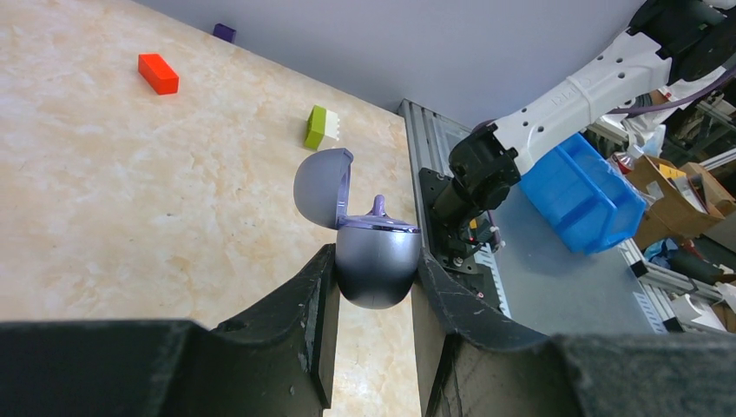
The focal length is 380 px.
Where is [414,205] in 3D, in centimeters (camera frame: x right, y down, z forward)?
(6.1, -0.5, 57.2)

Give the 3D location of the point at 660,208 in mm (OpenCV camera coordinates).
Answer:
(2050, 4, 2659)

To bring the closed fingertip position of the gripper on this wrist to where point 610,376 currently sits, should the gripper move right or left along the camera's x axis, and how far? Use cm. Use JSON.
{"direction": "right", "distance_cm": 2.0}

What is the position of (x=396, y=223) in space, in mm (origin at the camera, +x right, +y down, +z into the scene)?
(7, 5, 114)

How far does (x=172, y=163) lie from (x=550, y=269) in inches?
22.87

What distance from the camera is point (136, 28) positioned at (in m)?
0.539

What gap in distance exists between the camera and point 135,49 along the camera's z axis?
1.673 feet

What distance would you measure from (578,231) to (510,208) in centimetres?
12.3

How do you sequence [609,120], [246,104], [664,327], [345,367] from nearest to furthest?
[345,367] < [246,104] < [664,327] < [609,120]

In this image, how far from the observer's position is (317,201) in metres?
0.114

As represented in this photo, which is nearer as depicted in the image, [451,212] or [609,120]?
[451,212]

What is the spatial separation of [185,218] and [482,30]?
0.606 m

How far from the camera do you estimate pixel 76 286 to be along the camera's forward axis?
299 millimetres

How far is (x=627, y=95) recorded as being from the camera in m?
0.431

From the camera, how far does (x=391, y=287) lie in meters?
0.113

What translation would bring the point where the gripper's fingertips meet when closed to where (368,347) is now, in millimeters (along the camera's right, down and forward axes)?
(-6, 123, 235)

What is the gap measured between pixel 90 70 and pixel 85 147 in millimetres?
133

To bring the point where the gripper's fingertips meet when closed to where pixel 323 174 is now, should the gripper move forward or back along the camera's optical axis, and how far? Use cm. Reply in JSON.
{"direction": "back", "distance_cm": 3.4}

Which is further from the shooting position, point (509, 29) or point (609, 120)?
point (609, 120)

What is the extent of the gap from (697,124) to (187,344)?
512.4 cm

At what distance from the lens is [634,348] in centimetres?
3.3

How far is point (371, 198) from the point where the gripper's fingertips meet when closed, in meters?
0.390

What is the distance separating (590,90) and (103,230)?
1.744ft

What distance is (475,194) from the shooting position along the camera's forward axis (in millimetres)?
483

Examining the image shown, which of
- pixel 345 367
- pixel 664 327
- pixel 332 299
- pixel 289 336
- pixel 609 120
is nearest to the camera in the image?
pixel 289 336

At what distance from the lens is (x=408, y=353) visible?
40.2 centimetres

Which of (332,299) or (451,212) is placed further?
(451,212)
